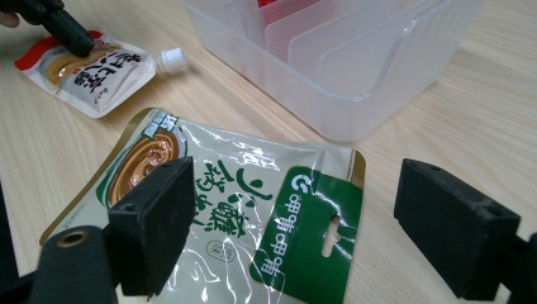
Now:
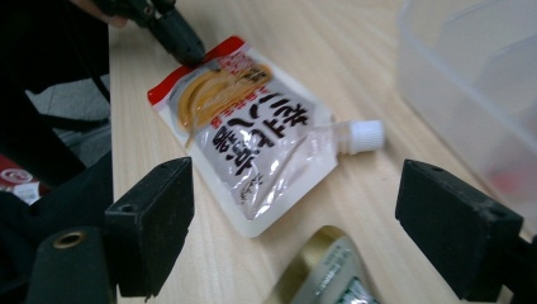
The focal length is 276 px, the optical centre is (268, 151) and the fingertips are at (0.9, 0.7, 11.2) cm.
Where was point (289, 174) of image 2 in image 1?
[127, 84]
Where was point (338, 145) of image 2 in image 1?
[156, 65]
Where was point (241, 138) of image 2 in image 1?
[93, 74]
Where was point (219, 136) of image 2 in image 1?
[78, 77]
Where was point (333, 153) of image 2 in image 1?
[154, 69]
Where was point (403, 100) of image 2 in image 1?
[205, 49]
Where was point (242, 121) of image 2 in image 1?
[95, 66]
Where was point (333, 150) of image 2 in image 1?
[154, 67]
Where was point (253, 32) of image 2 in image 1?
[109, 29]
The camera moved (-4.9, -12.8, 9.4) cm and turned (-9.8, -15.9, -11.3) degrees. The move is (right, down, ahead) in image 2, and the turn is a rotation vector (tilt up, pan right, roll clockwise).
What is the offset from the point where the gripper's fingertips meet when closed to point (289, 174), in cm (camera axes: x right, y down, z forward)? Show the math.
Match in image 1: (127, 84)
Lens distortion: small
With the camera's turn undone = (127, 84) rotated by (9.8, 15.9, 11.3) degrees = (227, 21)
Disparity in y = 21 - 174 = -153 px
Pixels from centre = 21 - 151 = -130 px
Depth = (focal length · move down - pixels from centre · move ahead) / disparity = (276 · (-12.8) - (-130) · 9.4) / (-153) = (-3532.8 - (-1222)) / (-153) = -2310.8 / (-153) = 15.1 cm
Right of the camera = (x - centre x) · depth / focal length = (289 - 268) · 15.1 / 276 = 1.1 cm
Down from the camera = (y - centre y) · depth / focal length = (174 - 151) · 15.1 / 276 = 1.3 cm
Offset = (right, down, depth) - fingertips = (1.1, 1.3, 15.1) - (0.9, 0.7, 11.2) = (0.2, 0.6, 3.9) cm
Between the fingers? no
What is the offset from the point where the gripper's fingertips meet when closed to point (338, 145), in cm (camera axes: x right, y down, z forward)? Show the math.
Match in image 1: (156, 65)
Lens distortion: small
With the camera's turn undone = (156, 65) rotated by (9.8, 15.9, 11.3) degrees = (256, 4)
Disparity in y = 4 - 145 = -141 px
Pixels from centre = 4 - 151 = -147 px
Depth = (focal length · move down - pixels from centre · move ahead) / disparity = (276 · (-12.8) - (-147) · 9.4) / (-141) = (-3532.8 - (-1381.8)) / (-141) = -2151 / (-141) = 15.3 cm
Right of the camera = (x - centre x) · depth / focal length = (338 - 268) · 15.3 / 276 = 3.9 cm
Down from the camera = (y - centre y) · depth / focal length = (145 - 151) · 15.3 / 276 = -0.3 cm
Offset = (right, down, depth) - fingertips = (3.9, -0.3, 15.3) - (0.9, 0.7, 11.2) = (3.0, -1.0, 4.1) cm
Between the fingers? no
